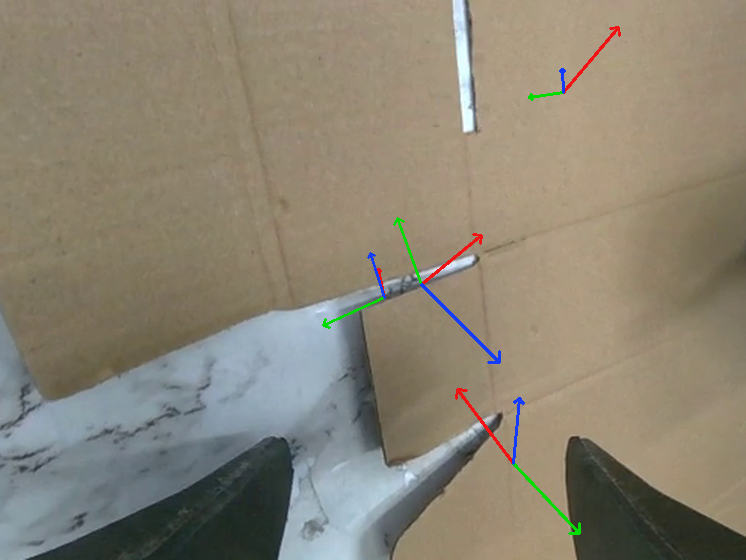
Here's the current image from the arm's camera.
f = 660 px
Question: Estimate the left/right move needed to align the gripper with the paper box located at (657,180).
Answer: Right by 70 millimeters.

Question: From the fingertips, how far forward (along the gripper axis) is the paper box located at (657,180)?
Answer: About 91 millimeters.

